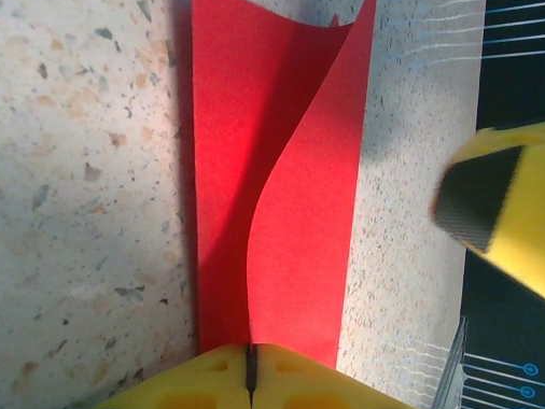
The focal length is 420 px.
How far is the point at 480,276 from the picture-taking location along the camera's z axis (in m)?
0.62

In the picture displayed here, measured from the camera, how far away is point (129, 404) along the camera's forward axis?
0.06 meters

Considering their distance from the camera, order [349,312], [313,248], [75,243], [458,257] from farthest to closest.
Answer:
[458,257] > [349,312] > [313,248] > [75,243]

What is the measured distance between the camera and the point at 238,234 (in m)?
0.09

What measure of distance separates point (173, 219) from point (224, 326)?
0.089ft

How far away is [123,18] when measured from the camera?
2.64 inches

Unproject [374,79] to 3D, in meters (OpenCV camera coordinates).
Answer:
(0.042, -0.052, 0.179)

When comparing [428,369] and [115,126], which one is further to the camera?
[428,369]

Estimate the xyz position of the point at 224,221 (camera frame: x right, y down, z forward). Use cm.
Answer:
(-1.0, 0.4, 8.9)

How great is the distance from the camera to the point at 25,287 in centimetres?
5.6

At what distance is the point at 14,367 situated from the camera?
0.182 feet

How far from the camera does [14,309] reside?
5.5 centimetres

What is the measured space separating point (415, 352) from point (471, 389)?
430mm

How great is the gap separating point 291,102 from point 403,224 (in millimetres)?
162

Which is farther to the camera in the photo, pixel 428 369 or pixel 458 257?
pixel 458 257

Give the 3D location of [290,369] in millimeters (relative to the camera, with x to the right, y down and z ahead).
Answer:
(3, 31, 77)

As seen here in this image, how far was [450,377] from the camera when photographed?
53.1 centimetres

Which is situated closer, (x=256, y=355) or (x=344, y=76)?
(x=256, y=355)

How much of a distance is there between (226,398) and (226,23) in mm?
70

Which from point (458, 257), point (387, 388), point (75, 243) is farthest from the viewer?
point (458, 257)

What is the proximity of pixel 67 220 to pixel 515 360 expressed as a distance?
713 millimetres

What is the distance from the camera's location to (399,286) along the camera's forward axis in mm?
250

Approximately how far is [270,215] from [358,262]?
3.52 inches
